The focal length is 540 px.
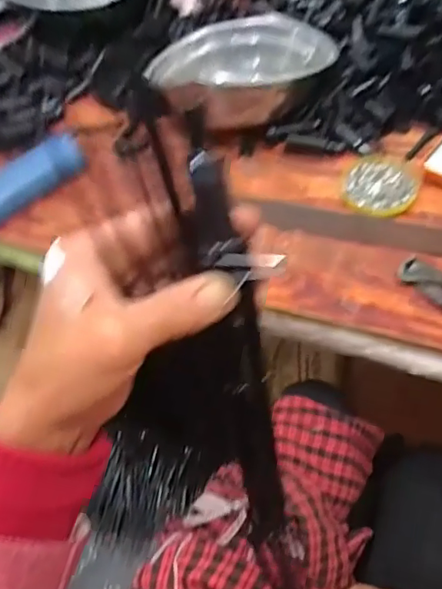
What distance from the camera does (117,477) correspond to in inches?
42.99

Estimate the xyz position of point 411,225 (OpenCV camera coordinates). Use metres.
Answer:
(0.204, -0.069, 0.580)

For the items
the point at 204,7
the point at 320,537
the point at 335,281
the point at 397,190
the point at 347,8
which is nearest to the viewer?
the point at 320,537

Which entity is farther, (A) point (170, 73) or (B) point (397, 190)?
(A) point (170, 73)

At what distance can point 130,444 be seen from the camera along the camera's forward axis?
1.11 m

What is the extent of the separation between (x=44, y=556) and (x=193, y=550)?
23.3cm

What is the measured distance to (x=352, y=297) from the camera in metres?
0.54

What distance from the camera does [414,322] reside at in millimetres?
505

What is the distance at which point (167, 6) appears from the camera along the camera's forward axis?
33.38 inches

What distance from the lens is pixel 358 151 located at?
65.5 centimetres

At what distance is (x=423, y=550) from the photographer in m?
0.54

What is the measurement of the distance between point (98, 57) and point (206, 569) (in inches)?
25.72

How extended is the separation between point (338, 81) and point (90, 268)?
1.800 feet

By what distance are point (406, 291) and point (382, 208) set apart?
0.12 m

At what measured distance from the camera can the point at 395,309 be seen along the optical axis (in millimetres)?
517

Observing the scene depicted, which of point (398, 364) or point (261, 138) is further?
point (261, 138)

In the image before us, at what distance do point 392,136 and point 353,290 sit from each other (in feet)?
0.76

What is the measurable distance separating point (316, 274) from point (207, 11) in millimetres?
493

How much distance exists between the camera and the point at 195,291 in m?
0.26

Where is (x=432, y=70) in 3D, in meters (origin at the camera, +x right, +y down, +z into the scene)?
(0.255, -0.260, 0.684)

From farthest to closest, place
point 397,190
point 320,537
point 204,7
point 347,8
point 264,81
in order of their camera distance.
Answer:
point 204,7 → point 347,8 → point 264,81 → point 397,190 → point 320,537

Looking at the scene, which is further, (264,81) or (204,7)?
(204,7)

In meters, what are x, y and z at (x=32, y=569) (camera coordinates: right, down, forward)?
(-0.105, 0.153, 0.283)
